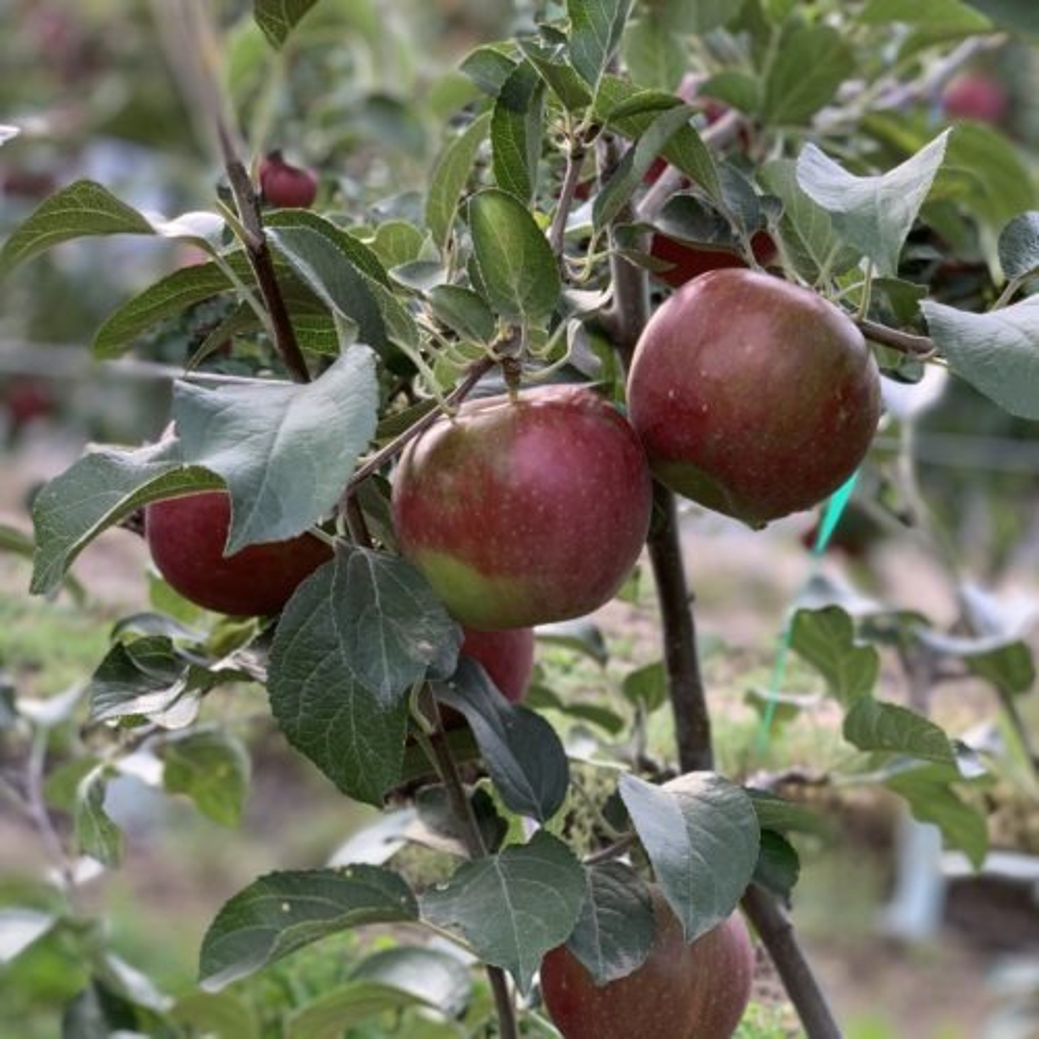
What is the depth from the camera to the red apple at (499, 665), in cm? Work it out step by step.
Opposite edges: (514, 629), (514, 702)
Actual size across the view ≈ 2.4 cm
Size in pixels = 702 - 629 = 73 px
Focal length ≈ 5470 px
Distance = focal length * actual size / size in pixels = 5470 * 2.4 / 73 = 179.8 cm
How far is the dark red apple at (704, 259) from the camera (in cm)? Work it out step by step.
Opposite edges: (650, 257), (776, 256)
Actual size across the view ≈ 4.1 cm
Size in pixels = sqrt((776 - 650)^2 + (257 - 256)^2) = 126 px
Distance = focal length * actual size / size in pixels = 5470 * 4.1 / 126 = 178.0 cm
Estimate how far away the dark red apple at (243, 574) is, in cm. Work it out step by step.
Opposite edges: (146, 508), (301, 582)
Actual size across the view ≈ 5.4 cm
Size in pixels = sqrt((301 - 146)^2 + (582 - 508)^2) = 172 px
Distance = focal length * actual size / size in pixels = 5470 * 5.4 / 172 = 171.7 cm
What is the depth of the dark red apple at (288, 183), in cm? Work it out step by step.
Opposite edges: (258, 180), (316, 180)
Actual size across the view ≈ 2.2 cm
Size in pixels = 316 - 258 = 58 px
Distance = focal length * actual size / size in pixels = 5470 * 2.2 / 58 = 207.5 cm
